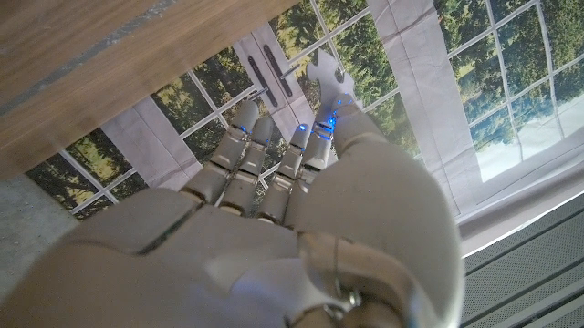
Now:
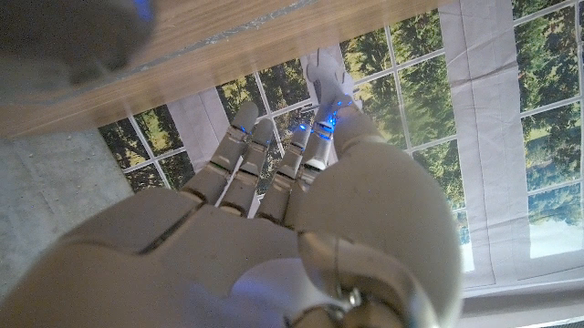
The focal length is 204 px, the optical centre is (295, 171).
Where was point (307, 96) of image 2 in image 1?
[250, 83]
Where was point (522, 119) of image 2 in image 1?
[450, 60]
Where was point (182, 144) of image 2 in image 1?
[130, 166]
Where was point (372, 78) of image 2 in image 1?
[309, 51]
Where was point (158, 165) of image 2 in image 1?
[110, 195]
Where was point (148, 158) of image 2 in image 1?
[96, 190]
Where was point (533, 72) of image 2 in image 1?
[450, 14]
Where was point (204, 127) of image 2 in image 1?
[150, 141]
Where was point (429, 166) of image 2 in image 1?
[381, 123]
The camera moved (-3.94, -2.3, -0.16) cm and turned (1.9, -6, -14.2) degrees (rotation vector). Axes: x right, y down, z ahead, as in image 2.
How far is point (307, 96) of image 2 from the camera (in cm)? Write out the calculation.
Match in image 1: (250, 83)
Lens distortion: small, but non-square pixels can throw off triangulation
Depth ≈ 52.8 cm
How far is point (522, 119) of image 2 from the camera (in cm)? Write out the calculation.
Match in image 1: (450, 60)
Lens distortion: small, but non-square pixels can throw off triangulation
Depth ≈ 50.4 cm
